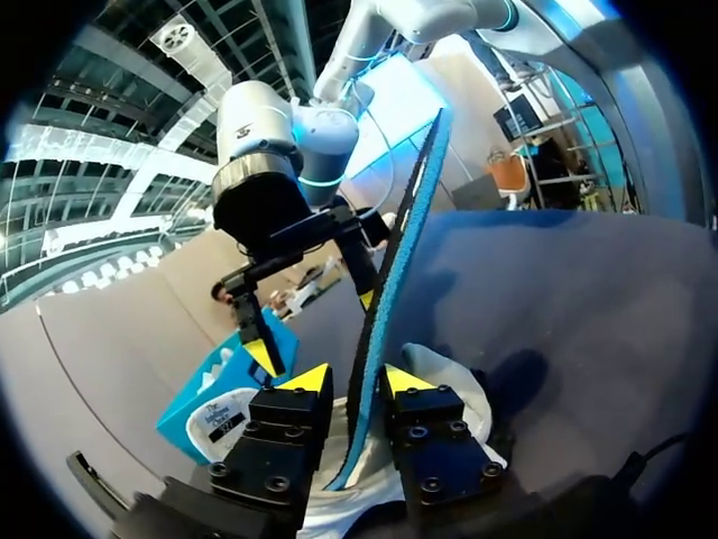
Operator: I want to know how far the spot at pixel column 459, row 302 is from the camera.
[A] 0.34 meters
[B] 0.49 meters
Robot: [A]
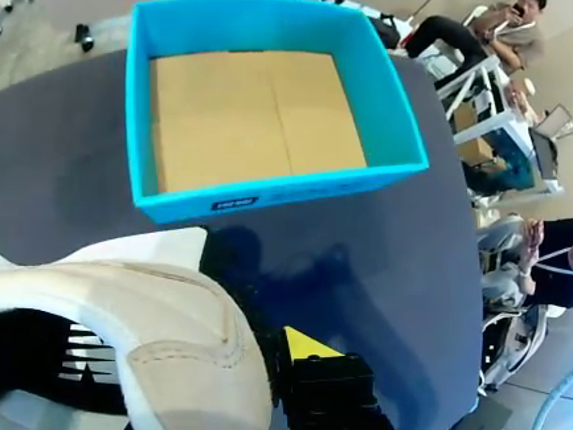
Operator: I want to know how far the spot at pixel column 369, row 348 is from the camera.
[A] 0.89 meters
[B] 0.22 meters
[C] 0.44 meters
[D] 0.11 meters
Robot: [C]
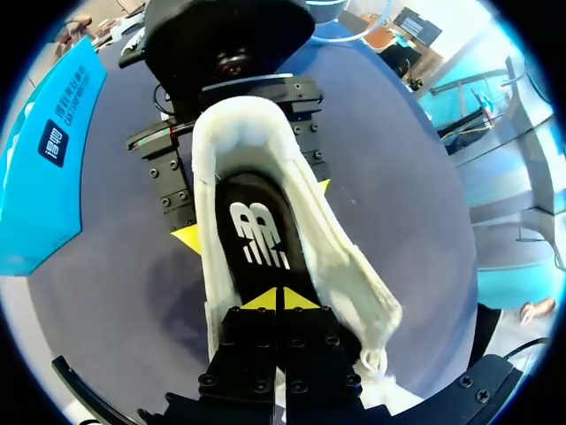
Operator: I want to know how far the spot at pixel column 263, row 79 is from the camera.
[A] 0.05 meters
[B] 0.09 meters
Robot: [B]
